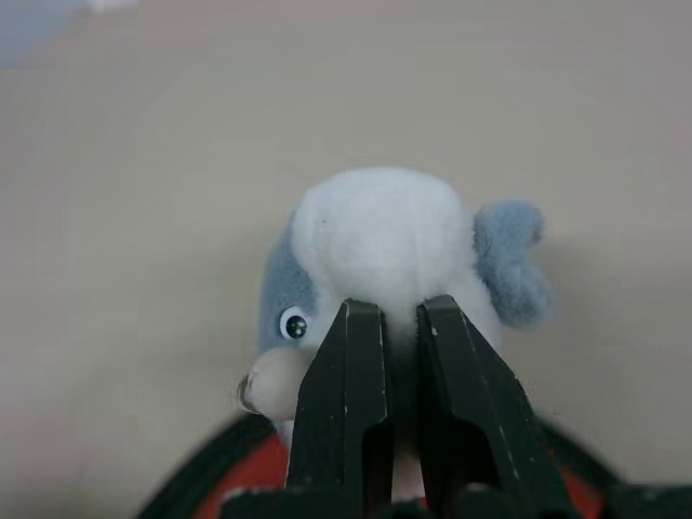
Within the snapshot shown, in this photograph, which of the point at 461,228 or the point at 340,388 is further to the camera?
the point at 461,228

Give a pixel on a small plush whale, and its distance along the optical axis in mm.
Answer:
(394, 271), 91 mm

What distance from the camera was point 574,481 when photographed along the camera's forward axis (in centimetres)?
11.4

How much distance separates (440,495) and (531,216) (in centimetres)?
7.8

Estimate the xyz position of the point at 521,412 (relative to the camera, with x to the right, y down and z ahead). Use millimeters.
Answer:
(27, 23, 63)

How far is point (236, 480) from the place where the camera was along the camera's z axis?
0.472 feet

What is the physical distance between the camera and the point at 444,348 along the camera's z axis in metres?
0.072

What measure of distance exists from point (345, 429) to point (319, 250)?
0.048 meters

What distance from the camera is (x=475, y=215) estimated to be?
4.65 inches

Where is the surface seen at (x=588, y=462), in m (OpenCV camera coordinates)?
(0.068, 0.056, 0.116)

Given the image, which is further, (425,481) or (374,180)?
(374,180)

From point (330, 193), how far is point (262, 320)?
0.040m

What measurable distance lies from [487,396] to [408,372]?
0.075 ft

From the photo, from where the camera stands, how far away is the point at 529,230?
0.376 feet

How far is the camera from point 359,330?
7.8 cm

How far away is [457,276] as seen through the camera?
99mm

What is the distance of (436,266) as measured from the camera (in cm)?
9.4
